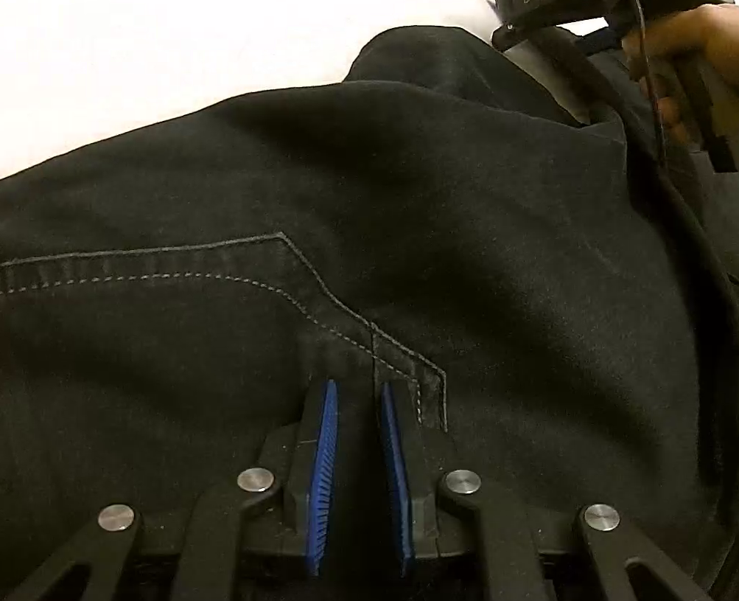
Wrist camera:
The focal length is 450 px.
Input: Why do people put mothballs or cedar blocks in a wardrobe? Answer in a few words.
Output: To keep moths away
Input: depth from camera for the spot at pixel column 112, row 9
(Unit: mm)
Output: approximately 213 mm
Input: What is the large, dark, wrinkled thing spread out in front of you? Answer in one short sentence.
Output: It is a piece of clothing.
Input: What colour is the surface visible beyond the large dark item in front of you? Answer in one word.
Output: White
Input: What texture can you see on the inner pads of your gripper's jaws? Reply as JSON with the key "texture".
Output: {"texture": "ridged"}
